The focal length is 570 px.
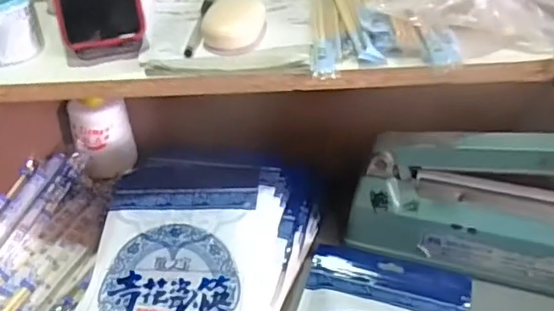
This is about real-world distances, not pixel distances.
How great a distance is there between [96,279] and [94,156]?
0.659 feet

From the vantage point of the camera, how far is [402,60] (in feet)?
1.68

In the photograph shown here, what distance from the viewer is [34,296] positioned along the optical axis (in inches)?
21.48

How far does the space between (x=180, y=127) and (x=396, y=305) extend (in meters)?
0.39

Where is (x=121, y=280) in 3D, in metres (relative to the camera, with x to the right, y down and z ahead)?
(-0.143, 0.115, 0.517)

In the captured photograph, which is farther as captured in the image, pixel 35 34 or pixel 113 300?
pixel 35 34

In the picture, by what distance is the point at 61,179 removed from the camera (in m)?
0.64

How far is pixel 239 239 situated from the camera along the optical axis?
0.53 meters

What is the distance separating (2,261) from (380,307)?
37.8 cm

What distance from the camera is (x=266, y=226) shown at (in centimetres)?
53.7

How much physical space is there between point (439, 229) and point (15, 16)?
0.45m

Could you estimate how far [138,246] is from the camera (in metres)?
0.53

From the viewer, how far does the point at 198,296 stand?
50.1 cm

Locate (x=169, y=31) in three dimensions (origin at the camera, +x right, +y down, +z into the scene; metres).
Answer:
(-0.109, -0.127, 0.582)

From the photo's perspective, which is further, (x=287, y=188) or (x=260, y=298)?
(x=287, y=188)

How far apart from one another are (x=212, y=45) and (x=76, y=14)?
0.13m

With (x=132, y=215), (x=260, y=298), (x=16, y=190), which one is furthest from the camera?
(x=16, y=190)

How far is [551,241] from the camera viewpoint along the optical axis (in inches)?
20.94

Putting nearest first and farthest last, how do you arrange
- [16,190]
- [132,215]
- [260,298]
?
[260,298]
[132,215]
[16,190]

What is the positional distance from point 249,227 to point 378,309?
0.453 ft

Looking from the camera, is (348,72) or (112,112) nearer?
(348,72)

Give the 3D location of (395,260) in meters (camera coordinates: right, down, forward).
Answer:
(0.119, 0.105, 0.584)

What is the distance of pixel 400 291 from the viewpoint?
21.69 inches
